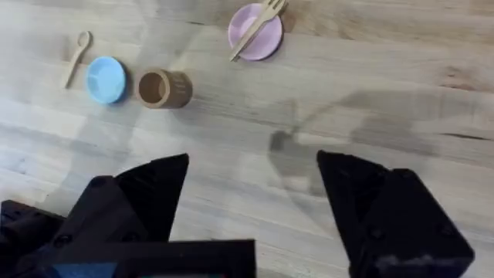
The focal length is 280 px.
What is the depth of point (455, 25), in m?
0.354
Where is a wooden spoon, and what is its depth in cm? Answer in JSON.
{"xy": [77, 56], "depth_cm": 48.9}
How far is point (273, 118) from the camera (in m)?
0.418
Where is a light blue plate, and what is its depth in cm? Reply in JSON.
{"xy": [106, 79], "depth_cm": 47.9}
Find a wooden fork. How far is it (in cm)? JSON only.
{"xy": [256, 28], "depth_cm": 39.7}
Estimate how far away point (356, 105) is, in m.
0.389
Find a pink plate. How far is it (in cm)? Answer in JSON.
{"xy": [265, 40], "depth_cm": 40.6}
